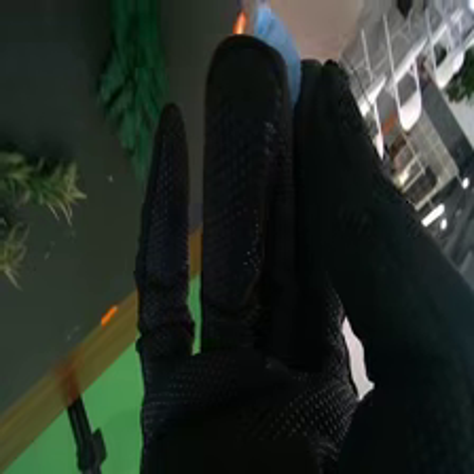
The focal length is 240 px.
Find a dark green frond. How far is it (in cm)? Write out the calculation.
Position in the image: (132, 79)
Opposite edges: (100, 90), (163, 90)
Span in the image = 163 - 100 = 63 px
Real span ~ 3.8 cm
Distance from the camera = focal length * real span / span in the image = 240 * 3.8 / 63 = 14.5 cm
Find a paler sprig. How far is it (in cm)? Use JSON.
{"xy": [34, 189], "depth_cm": 14.1}
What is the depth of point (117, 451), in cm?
105.2
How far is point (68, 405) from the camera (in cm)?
38.0
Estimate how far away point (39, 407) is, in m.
0.313
